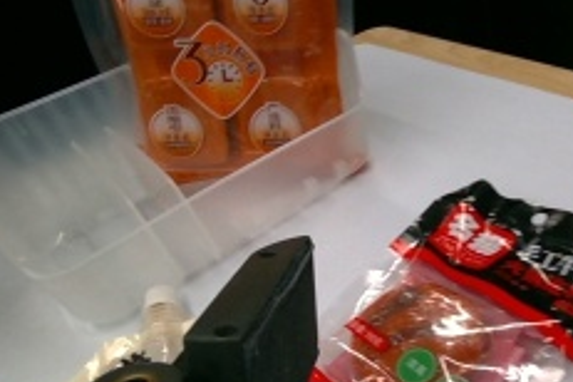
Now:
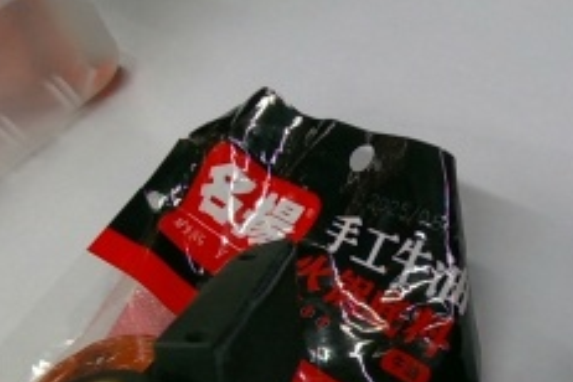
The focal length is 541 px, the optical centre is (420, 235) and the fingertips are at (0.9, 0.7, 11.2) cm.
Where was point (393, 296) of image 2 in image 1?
[558, 280]
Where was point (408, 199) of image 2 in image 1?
[565, 239]
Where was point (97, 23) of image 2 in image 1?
[366, 135]
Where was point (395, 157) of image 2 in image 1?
[558, 219]
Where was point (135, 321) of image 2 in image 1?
[424, 279]
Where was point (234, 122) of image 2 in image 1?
[466, 195]
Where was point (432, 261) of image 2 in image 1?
out of view
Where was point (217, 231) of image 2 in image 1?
[460, 245]
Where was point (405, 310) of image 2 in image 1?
[565, 286]
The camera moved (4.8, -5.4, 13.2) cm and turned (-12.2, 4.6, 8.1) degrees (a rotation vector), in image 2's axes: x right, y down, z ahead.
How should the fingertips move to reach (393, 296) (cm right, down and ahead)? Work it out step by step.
Match in image 1: (558, 280)
Lens distortion: small
With the camera's turn undone = (558, 280) rotated by (12.2, -4.6, -8.1) degrees = (510, 148)
Shift in y = 148 - 296 = -148 px
Pixels from centre = 148 - 235 = -87 px
Depth = (focal length * move down - pixels from centre * move ahead) / shift = (541 * (-5.4) - (-87) * 13.2) / (-148) = (-2921.4 - (-1148.4)) / (-148) = -1773 / (-148) = 12.0 cm
Right of the camera = (x - centre x) * depth / focal length = (393 - 420) * 12.0 / 541 = -0.6 cm
Down from the camera = (y - centre y) * depth / focal length = (296 - 235) * 12.0 / 541 = 1.4 cm
Offset = (right, down, depth) - fingertips = (-0.6, 1.4, 12.0) - (0.9, 0.7, 11.2) = (-1.5, 0.7, 0.8) cm
Is that point where the fingertips would close? maybe
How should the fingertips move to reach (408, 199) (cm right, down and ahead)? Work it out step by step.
Match in image 1: (565, 239)
Lens distortion: small
With the camera's turn undone = (565, 239) rotated by (12.2, -4.6, -8.1) degrees = (513, 106)
Shift in x = 513 - 408 = 105 px
Pixels from centre = 513 - 420 = 93 px
Depth = (focal length * move right - pixels from centre * move ahead) / shift = (541 * 4.8 - 93 * 13.2) / 105 = (2596.8 - 1227.6) / 105 = 1369.2 / 105 = 13.0 cm
Right of the camera = (x - centre x) * depth / focal length = (408 - 420) * 13.0 / 541 = -0.3 cm
Down from the camera = (y - centre y) * depth / focal length = (199 - 235) * 13.0 / 541 = -0.9 cm
Offset = (right, down, depth) - fingertips = (-0.3, -0.9, 13.0) - (0.9, 0.7, 11.2) = (-1.2, -1.6, 1.8) cm
Is that point where the fingertips would close? no
